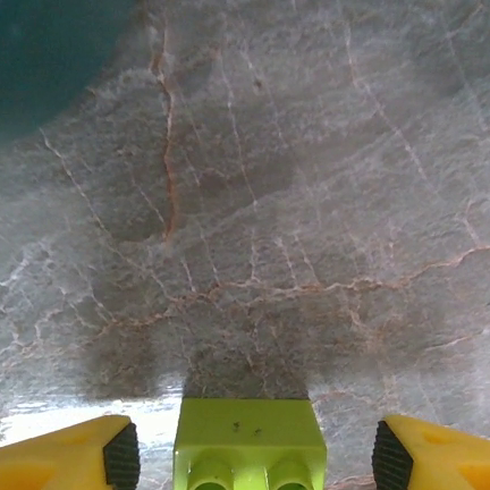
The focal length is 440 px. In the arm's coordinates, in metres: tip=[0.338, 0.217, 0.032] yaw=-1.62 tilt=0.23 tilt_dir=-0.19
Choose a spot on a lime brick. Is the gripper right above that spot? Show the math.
Lime brick: pixel (247, 436)
Going straight down, the gripper lands at: (255, 435)
Gap right in the picture: about -0.002 m
Gap up in the picture: about 0.000 m
Picture right, in the arm's axes = (cos(yaw), sin(yaw)) = (cos(-1.62), sin(-1.62)) = (-0.049, -0.999)
Picture up, in the arm's axes = (-sin(yaw), cos(yaw)) = (0.999, -0.049)
Move = gap right * picture right + gap up * picture up = -0.002 * (-0.049, -0.999) + 0.000 * (0.999, -0.049) = (0.000, 0.002) m
Goal = tip + move = (0.338, 0.217) + (0.000, 0.002) = (0.338, 0.219) m
Length of the move = sqrt(0.000^2 + 0.002^2) = 0.002 m
Lined up (within 0.02 m)? 0.002 < 0.02, so yes
